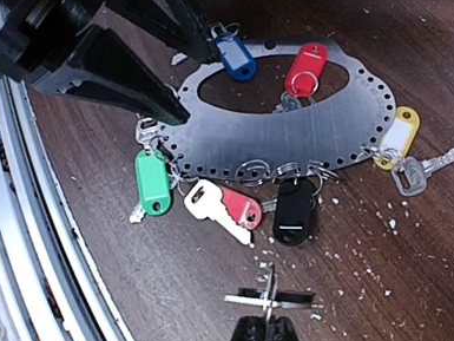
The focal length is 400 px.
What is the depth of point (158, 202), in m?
0.268
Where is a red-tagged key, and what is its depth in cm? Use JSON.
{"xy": [302, 83], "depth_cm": 29.0}
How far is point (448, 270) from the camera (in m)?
0.220
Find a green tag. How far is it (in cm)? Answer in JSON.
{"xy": [155, 195], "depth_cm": 26.9}
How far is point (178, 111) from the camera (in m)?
0.199
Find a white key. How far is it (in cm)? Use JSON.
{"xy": [204, 203], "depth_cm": 26.4}
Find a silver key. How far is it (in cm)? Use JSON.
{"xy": [412, 174], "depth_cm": 24.9}
